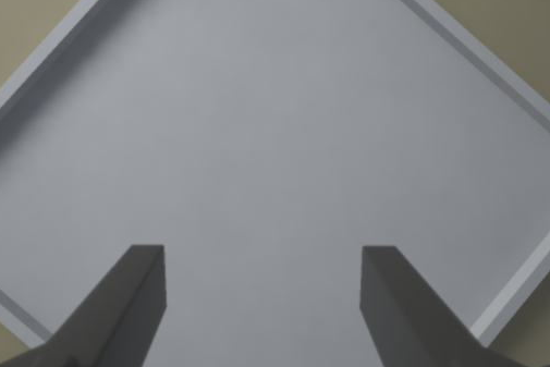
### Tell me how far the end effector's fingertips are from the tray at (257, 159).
11.7 cm

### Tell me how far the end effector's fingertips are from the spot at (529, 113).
20.1 cm

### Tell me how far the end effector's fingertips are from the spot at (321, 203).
11.9 cm

